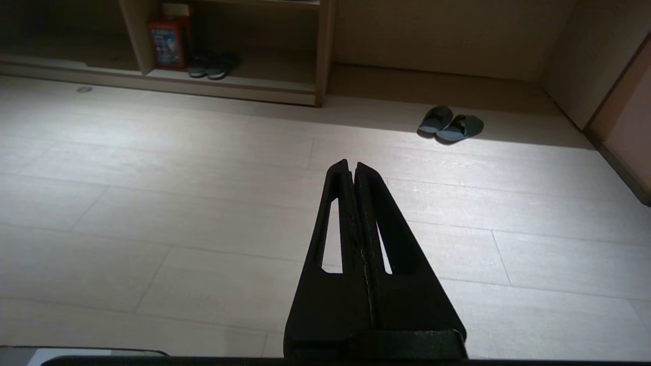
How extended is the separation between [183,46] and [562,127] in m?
1.759

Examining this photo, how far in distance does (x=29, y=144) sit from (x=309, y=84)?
107.9cm

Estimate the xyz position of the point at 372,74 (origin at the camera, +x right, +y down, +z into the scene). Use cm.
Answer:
(24.4, -58.4, 176.3)

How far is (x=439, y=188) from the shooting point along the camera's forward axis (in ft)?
3.692

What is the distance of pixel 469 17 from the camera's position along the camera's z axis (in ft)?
5.371

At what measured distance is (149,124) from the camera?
1305 mm

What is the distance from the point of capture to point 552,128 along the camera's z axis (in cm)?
145.2

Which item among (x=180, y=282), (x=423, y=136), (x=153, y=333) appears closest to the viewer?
(x=153, y=333)

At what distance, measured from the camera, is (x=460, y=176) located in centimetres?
118.0

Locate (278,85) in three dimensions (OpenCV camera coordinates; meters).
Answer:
(-0.212, -0.443, 1.477)

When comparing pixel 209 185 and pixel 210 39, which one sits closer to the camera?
pixel 209 185

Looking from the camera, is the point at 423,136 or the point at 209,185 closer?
the point at 209,185

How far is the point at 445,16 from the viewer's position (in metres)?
1.646

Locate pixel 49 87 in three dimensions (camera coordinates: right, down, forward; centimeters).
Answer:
(-124.0, -43.1, 146.3)

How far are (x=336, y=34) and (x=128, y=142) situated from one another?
116.3cm

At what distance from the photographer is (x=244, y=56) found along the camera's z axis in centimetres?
167.8

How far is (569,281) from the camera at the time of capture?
0.873 meters

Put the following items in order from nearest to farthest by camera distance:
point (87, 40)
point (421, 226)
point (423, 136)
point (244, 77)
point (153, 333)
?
point (153, 333)
point (421, 226)
point (423, 136)
point (244, 77)
point (87, 40)

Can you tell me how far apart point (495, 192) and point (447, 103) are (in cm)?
62.3

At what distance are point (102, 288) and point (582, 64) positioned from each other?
6.499 ft

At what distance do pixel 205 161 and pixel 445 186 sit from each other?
84.0cm

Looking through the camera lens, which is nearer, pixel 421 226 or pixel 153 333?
pixel 153 333

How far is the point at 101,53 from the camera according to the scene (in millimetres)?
1609
